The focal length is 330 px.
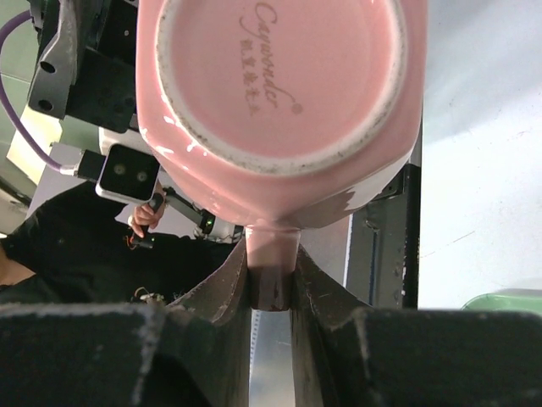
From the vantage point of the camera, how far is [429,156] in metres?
0.429

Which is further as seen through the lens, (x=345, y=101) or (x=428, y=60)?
(x=428, y=60)

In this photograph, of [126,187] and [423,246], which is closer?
[126,187]

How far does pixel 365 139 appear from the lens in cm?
7.0

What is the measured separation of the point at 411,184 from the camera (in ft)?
1.471

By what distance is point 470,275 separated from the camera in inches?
13.23

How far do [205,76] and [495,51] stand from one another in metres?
0.432

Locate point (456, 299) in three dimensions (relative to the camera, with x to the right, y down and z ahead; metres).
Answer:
(0.190, 0.099, 0.344)

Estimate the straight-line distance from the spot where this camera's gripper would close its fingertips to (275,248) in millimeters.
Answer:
48

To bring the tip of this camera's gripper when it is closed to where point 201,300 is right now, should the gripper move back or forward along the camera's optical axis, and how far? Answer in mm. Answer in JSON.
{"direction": "back", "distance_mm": 72}

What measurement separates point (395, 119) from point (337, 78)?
15mm

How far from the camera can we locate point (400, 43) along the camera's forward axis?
6.9 cm

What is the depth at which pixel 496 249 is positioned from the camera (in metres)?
0.317

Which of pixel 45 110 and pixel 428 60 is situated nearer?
pixel 45 110

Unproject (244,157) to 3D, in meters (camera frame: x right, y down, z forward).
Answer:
(-0.006, -0.010, 0.070)

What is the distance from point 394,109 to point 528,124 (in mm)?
339

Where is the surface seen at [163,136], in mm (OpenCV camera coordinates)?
(-25, -15, 74)

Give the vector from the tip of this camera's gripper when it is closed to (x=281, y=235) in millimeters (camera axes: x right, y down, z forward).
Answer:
(3, -8, -52)

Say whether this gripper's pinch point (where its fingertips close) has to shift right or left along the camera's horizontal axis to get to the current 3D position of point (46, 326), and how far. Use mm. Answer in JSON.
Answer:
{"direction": "left", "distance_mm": 22}

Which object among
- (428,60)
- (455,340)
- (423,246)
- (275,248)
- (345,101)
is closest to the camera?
(455,340)

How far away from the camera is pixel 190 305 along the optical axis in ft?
0.240

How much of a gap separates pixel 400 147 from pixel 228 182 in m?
0.041

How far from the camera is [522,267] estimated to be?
0.292 meters

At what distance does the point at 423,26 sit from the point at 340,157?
3.6cm

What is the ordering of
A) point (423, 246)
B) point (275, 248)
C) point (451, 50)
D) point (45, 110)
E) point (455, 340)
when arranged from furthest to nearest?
point (451, 50) > point (423, 246) > point (45, 110) > point (275, 248) > point (455, 340)

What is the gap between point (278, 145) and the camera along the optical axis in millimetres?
70

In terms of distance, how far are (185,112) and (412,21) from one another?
52 mm
